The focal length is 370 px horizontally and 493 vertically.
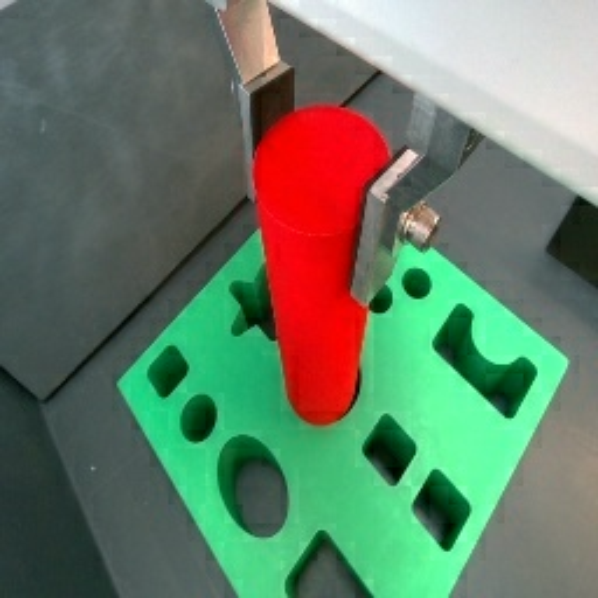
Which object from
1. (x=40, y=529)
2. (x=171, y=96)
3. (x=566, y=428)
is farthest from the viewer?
(x=171, y=96)

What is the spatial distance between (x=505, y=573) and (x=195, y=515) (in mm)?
211

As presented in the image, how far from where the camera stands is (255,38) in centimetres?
13.6

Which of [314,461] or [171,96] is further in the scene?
[171,96]

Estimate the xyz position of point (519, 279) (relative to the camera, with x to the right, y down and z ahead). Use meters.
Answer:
(0.209, -0.015, 0.332)

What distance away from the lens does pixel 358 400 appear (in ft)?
0.83

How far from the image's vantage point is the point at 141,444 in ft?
1.00

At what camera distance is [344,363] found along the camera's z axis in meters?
0.19

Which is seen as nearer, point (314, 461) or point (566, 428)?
point (314, 461)

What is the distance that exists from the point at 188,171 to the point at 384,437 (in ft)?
0.86

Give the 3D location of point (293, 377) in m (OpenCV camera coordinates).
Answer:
(0.001, 0.032, 0.210)

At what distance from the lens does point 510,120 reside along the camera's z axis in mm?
66

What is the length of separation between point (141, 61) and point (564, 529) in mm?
448

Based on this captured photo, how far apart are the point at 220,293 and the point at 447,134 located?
0.23 meters

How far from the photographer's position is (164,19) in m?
0.35

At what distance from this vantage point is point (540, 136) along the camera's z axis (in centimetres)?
6.4

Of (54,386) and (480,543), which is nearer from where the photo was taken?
(480,543)

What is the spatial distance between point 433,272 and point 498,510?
0.14 meters

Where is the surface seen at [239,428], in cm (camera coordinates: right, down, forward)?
(-3.6, 6.6, 25.3)

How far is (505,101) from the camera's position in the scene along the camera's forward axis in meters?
0.07

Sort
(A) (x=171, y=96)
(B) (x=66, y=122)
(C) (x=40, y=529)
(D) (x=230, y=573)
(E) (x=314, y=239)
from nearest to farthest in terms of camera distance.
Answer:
(E) (x=314, y=239)
(D) (x=230, y=573)
(C) (x=40, y=529)
(B) (x=66, y=122)
(A) (x=171, y=96)

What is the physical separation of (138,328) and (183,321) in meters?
0.09

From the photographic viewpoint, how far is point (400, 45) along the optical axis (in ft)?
0.24
